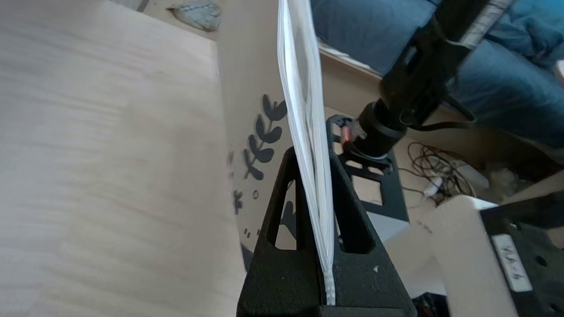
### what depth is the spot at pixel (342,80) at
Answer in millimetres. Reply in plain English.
From the lens, the spot at pixel (342,80) is about 1509 millimetres away.

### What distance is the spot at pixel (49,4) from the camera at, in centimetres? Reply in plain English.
The spot at pixel (49,4) sits 28.6 centimetres from the camera.

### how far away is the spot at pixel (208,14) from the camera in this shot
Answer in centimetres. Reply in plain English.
The distance between the lens and the spot at pixel (208,14) is 171.8 centimetres.

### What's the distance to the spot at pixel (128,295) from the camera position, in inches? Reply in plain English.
Measured from the camera, the spot at pixel (128,295) is 7.2 inches away.

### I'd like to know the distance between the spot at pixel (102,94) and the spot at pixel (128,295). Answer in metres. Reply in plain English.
From the spot at pixel (102,94) to the spot at pixel (128,295) it is 0.160 metres.

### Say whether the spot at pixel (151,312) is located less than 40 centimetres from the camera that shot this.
yes

